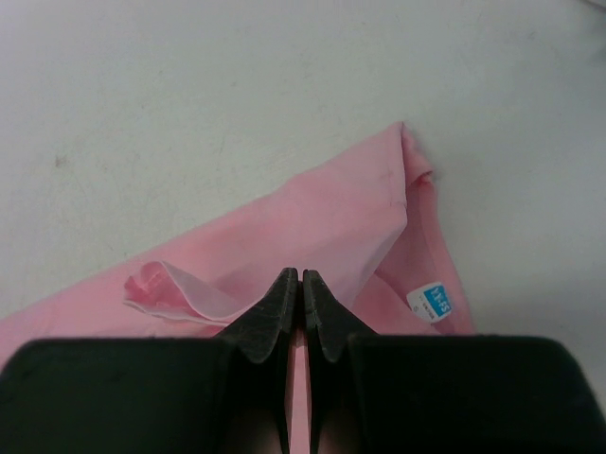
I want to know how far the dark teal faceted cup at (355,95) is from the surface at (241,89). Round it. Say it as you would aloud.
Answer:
can't see any dark teal faceted cup
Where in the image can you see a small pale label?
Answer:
(436,301)
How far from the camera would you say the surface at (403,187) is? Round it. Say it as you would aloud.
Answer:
eleven inches
